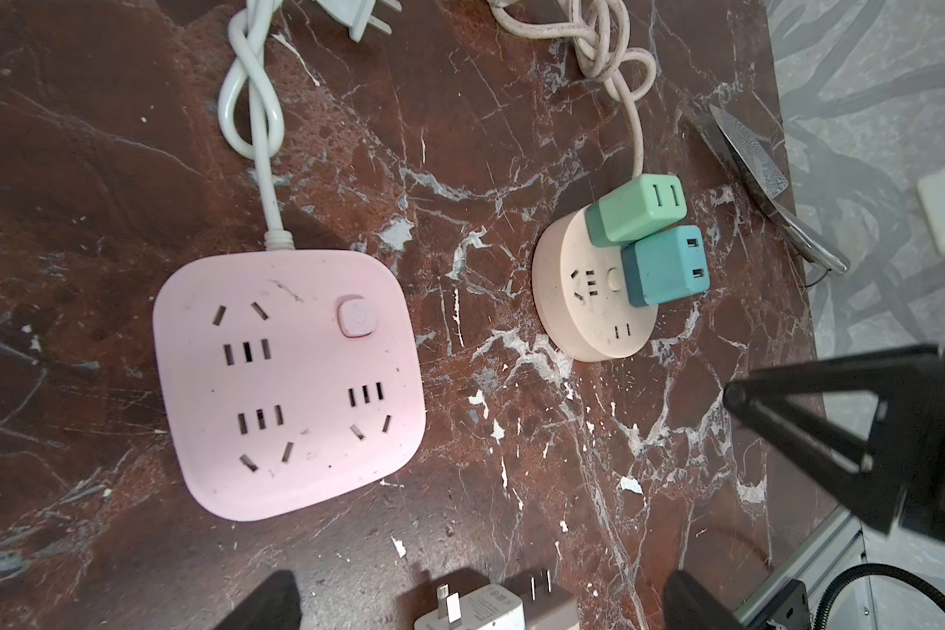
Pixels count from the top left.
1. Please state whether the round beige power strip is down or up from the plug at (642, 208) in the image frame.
down
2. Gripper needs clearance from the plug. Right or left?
left
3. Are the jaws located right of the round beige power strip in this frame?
no
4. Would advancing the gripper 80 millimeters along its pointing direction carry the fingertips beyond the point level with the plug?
no
